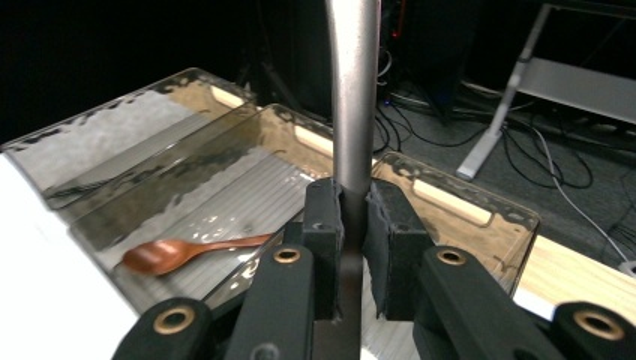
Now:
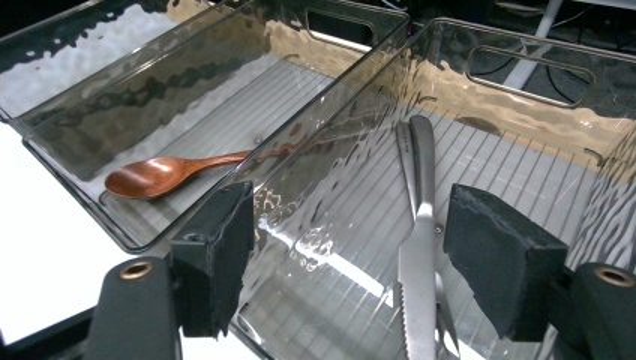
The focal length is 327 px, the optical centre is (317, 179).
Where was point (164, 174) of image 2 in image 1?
[170, 254]
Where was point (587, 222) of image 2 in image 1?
hidden
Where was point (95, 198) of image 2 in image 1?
[109, 269]
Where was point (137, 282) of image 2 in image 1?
on the gripper
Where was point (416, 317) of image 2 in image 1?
out of view
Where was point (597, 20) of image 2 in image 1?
[546, 108]
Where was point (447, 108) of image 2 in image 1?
hidden
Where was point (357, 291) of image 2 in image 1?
out of view
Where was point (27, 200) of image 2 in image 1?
[47, 266]
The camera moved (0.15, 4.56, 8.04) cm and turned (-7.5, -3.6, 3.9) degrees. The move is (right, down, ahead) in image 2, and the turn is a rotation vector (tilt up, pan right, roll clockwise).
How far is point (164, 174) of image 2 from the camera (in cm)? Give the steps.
In image 1: (170, 254)
Lens distortion: small
Without the rotation = (170, 254) rotated by (7.5, 3.6, -3.9) degrees = (201, 217)
Disparity in y = 217 - 174 = 43 px
Pixels from centre = 217 - 179 = 38 px
Depth = (focal length · move down - pixels from centre · move ahead) / disparity = (327 · 4.56 - 38 · 8.04) / 43 = (1491.12 - 305.52) / 43 = 1185.6 / 43 = 27.6 cm
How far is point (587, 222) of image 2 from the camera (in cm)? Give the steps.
In image 1: hidden, so can't triangulate
Depth by eye ≈ 20.3 cm
